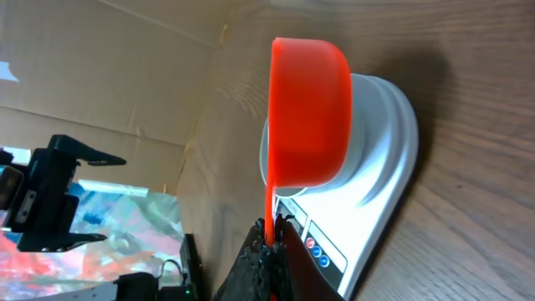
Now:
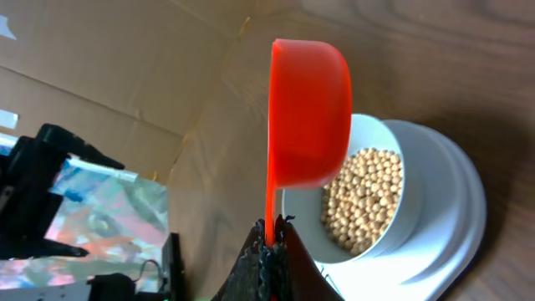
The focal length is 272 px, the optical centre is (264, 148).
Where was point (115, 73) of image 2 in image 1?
[113, 97]
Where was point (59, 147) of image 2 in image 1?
[69, 152]
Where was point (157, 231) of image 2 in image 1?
[175, 241]
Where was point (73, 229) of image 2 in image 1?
[97, 251]
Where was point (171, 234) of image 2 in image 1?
[186, 235]
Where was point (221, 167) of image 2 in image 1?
[220, 163]
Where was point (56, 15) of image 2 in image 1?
[52, 53]
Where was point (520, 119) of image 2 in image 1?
[436, 51]
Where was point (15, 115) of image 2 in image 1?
[28, 151]
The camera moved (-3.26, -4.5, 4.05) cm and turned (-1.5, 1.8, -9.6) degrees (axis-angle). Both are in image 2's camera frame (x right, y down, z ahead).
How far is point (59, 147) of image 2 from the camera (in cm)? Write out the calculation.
Match in image 1: (69, 152)
Lens distortion: small
Corrected for the turn = (69, 152) rotated by (1.5, -1.8, 9.6) degrees = (58, 111)
Disparity in y = 111 - 147 = -36 px
Pixels from centre = 111 - 148 = -37 px
Depth = (focal length * move down - pixels from centre * move ahead) / disparity = (272 * (-4.5) - (-37) * 4.05) / (-36) = (-1224 - (-149.85)) / (-36) = -1074.15 / (-36) = 29.8 cm
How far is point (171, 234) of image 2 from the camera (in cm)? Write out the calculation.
Match in image 1: (186, 235)
Lens distortion: small
Corrected for the turn = (186, 235) rotated by (1.5, -1.8, 9.6) degrees = (164, 213)
Disparity in y = 213 - 234 = -21 px
Pixels from centre = 213 - 148 = 65 px
Depth = (focal length * move down - pixels from centre * move ahead) / disparity = (272 * (-4.5) - 65 * 4.05) / (-21) = (-1224 - 263.25) / (-21) = -1487.25 / (-21) = 70.8 cm
